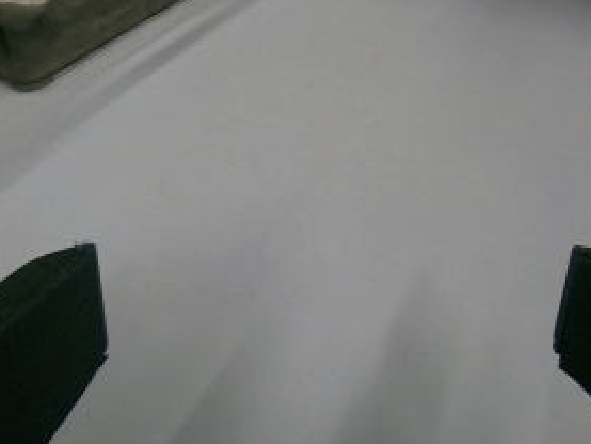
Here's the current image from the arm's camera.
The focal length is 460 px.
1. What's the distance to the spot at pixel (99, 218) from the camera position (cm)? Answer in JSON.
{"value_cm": 16.4}
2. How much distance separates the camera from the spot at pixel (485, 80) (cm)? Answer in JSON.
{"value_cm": 25.6}
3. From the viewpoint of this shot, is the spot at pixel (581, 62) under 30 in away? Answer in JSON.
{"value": true}
